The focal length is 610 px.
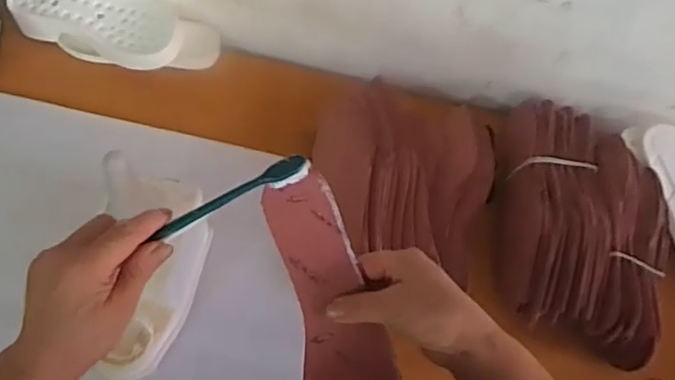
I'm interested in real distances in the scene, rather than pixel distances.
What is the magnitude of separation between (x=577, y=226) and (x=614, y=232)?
45 mm

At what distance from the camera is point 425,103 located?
31.34 inches

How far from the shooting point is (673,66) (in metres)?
0.756

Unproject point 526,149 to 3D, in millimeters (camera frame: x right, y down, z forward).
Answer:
(228, -49, 775)

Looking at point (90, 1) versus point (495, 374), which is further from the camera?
point (90, 1)

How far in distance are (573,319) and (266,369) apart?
0.333 meters

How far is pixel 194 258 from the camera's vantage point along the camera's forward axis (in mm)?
677

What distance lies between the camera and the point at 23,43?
0.808m

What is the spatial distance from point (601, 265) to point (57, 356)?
1.859 ft

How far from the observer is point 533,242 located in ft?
2.287

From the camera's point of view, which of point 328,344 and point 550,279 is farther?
point 550,279

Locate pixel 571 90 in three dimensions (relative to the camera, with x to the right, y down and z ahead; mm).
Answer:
(294, -126, 815)

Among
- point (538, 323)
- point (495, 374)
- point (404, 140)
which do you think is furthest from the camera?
point (404, 140)

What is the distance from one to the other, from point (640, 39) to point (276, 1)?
428mm

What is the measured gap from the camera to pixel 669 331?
2.362ft

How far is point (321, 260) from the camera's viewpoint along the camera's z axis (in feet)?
1.478

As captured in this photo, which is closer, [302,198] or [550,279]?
[302,198]

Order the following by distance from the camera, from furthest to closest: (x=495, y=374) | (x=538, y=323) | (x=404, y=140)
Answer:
(x=404, y=140)
(x=538, y=323)
(x=495, y=374)

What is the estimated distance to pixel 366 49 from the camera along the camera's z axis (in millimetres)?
825

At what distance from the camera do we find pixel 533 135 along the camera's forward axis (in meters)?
0.767

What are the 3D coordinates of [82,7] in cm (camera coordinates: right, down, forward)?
(-35.5, -25.3, 81.3)

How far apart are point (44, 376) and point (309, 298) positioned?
0.189 meters

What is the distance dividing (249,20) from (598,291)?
1.762 feet
